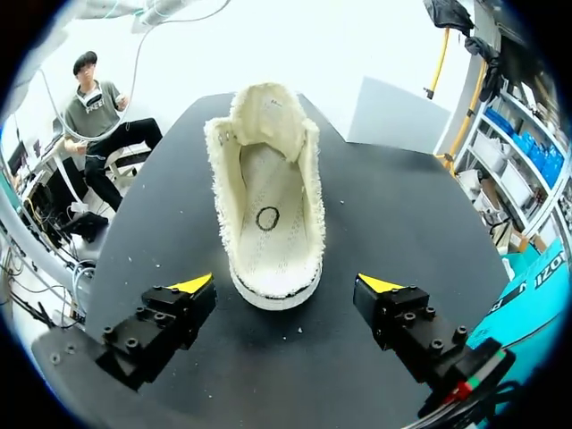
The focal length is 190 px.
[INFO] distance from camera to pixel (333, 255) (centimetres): 18
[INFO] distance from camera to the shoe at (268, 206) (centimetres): 20
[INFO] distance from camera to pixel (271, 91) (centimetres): 14
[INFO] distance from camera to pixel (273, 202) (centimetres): 21
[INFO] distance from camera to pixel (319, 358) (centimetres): 11
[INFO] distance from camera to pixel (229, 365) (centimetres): 10
